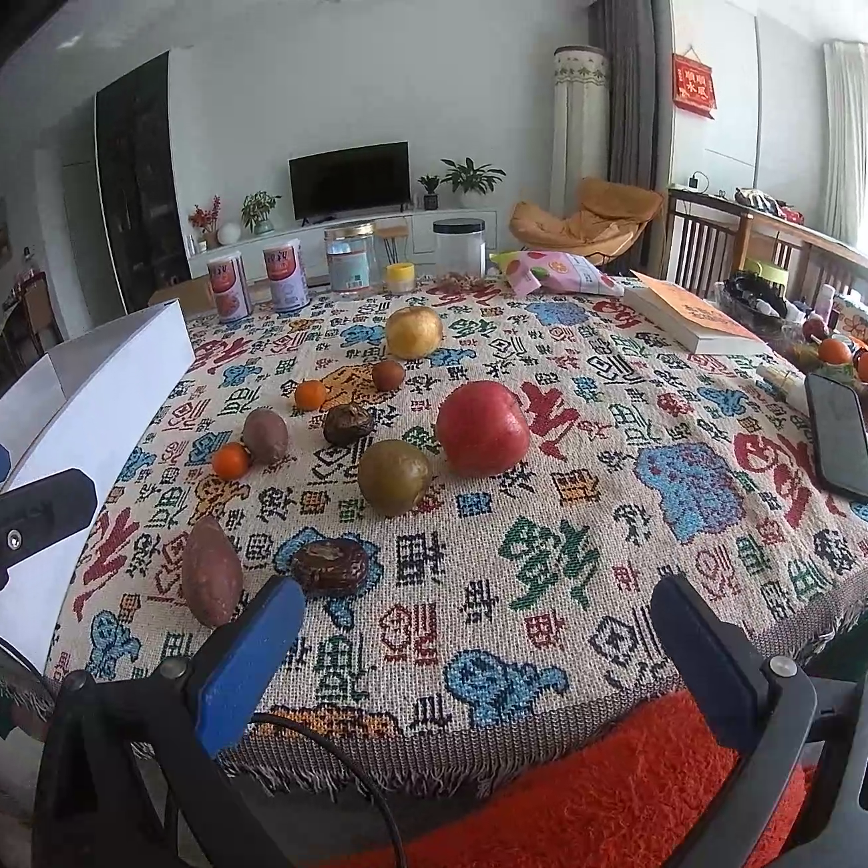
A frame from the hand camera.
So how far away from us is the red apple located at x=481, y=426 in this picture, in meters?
0.266

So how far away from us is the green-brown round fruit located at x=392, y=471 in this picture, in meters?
0.250

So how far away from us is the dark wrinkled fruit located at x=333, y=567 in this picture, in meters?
0.211

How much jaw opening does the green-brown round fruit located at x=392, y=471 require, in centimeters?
4.7

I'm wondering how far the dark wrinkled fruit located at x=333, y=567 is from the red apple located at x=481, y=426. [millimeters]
128

